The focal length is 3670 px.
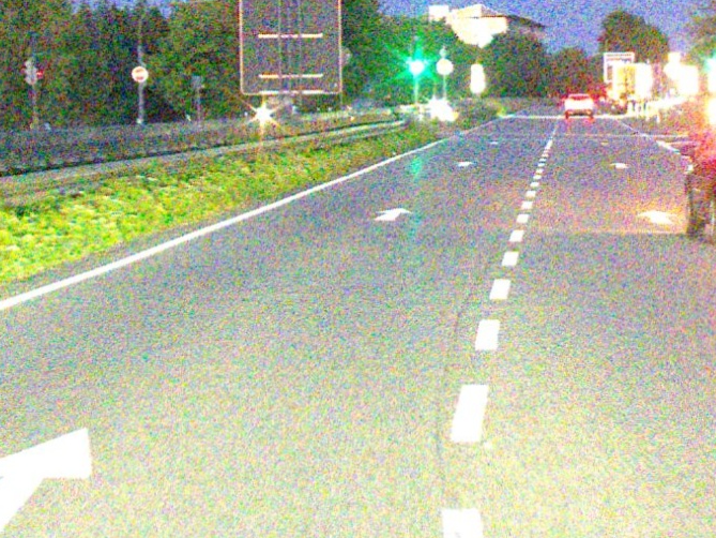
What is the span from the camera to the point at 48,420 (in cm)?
1690

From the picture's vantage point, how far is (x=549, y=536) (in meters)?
13.0

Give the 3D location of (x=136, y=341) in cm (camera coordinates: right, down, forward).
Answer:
(-136, 44, 2260)

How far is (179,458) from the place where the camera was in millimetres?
15375

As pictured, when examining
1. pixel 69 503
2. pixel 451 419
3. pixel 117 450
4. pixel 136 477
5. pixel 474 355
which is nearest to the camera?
pixel 69 503

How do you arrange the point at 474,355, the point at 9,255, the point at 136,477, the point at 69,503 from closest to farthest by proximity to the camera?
the point at 69,503 → the point at 136,477 → the point at 474,355 → the point at 9,255

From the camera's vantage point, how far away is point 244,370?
20173 mm

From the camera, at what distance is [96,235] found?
34192 mm

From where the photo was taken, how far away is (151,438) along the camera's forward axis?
53.7 ft

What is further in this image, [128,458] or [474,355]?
[474,355]

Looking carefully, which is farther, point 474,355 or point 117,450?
point 474,355

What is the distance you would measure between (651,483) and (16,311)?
11.0 meters

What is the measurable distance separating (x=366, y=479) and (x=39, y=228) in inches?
641

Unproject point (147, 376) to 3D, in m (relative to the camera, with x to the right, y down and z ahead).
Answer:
(-1.14, 0.57, 19.75)

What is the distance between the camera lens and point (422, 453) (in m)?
15.8

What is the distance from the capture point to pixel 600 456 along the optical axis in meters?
15.8

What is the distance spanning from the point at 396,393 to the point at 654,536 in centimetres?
581

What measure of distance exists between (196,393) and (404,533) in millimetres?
5553

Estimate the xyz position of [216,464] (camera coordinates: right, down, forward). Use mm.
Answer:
(-591, 807, 15300)

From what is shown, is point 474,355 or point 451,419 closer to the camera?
point 451,419

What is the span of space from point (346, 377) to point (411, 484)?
5.34 meters

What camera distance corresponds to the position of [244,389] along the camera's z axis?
1901 cm

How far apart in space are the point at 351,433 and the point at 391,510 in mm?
3056
